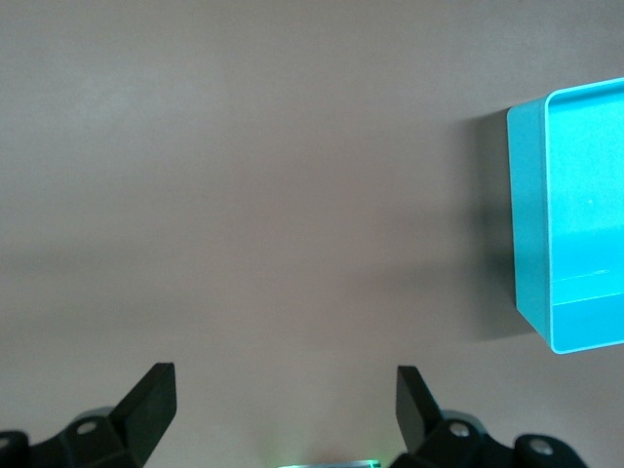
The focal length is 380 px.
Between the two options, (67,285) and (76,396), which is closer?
(67,285)

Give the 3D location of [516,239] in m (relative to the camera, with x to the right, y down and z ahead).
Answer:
(0.282, 0.005, 0.524)

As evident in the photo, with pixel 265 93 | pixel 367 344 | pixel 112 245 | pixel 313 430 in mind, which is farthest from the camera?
pixel 313 430

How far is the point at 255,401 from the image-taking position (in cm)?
59.1

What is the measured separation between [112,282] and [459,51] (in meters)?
0.559

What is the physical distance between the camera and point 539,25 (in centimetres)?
46.4

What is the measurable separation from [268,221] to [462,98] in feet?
0.986

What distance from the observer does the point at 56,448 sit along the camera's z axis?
100 mm

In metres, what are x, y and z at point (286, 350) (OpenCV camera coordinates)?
(-0.043, 0.174, 0.569)

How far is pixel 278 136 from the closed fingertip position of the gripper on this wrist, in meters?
0.378

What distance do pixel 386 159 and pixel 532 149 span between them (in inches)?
6.80

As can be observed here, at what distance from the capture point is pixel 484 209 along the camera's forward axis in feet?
1.712

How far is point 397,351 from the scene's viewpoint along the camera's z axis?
57.5 centimetres

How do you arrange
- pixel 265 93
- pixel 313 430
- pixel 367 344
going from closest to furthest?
pixel 265 93
pixel 367 344
pixel 313 430

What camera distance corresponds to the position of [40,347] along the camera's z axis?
0.557 m

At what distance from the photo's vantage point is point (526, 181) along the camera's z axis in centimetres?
47.1

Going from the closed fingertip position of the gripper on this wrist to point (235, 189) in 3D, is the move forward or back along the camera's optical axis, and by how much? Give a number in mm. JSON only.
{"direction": "forward", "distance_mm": 341}

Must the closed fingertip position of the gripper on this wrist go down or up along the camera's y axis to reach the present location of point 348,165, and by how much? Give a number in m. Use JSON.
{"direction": "up", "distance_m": 0.153}

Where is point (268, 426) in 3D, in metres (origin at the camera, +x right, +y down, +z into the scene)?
(-0.074, 0.308, 0.604)

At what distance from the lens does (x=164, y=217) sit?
1.680 feet

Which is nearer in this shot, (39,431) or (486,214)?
(486,214)

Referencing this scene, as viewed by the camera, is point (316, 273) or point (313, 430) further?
point (313, 430)

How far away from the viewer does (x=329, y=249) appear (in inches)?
20.86

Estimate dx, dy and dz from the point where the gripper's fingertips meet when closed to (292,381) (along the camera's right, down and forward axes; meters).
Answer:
(-0.023, 0.167, 0.420)

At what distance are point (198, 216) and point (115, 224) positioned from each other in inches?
4.50

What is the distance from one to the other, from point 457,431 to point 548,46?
1.756 ft

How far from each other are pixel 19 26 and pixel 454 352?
725 mm
